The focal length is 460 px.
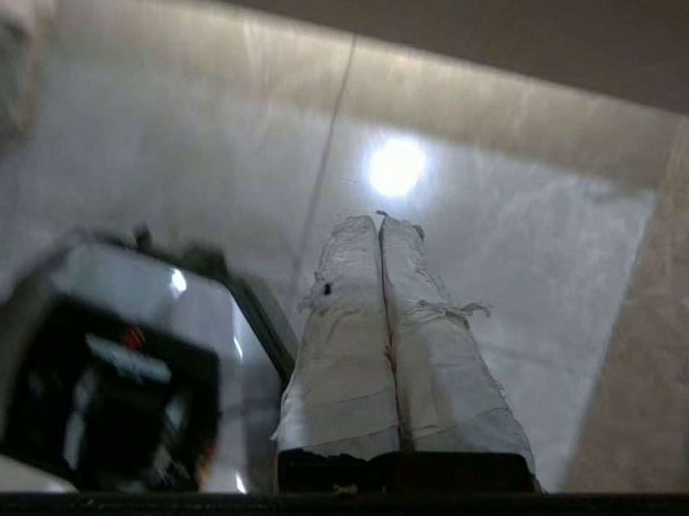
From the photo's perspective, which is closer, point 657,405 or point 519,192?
point 657,405

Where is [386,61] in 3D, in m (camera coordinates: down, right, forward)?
(-0.342, 0.072, 0.803)

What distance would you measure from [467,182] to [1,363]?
2.543 feet

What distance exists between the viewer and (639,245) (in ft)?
2.595

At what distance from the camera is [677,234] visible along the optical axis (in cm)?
69.7

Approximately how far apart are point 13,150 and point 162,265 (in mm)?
532

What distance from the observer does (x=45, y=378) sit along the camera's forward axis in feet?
2.145

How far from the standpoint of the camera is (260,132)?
83.9cm

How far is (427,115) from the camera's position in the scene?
31.72 inches

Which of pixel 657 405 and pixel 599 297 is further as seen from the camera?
pixel 599 297

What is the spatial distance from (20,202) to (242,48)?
0.540 meters

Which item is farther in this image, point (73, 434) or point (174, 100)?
point (174, 100)

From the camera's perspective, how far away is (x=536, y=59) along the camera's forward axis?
0.504 meters

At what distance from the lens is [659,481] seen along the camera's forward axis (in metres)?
0.608

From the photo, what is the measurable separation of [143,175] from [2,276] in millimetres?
381

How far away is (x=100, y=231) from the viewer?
89.3 cm

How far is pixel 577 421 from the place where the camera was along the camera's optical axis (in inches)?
32.96

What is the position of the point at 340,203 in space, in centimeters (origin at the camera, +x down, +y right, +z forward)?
(-9.8, -0.9, 83.5)

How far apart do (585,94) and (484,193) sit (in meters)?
0.230

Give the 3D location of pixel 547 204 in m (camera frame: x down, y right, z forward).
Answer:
(-0.093, 0.349, 0.802)

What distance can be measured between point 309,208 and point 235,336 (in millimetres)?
301
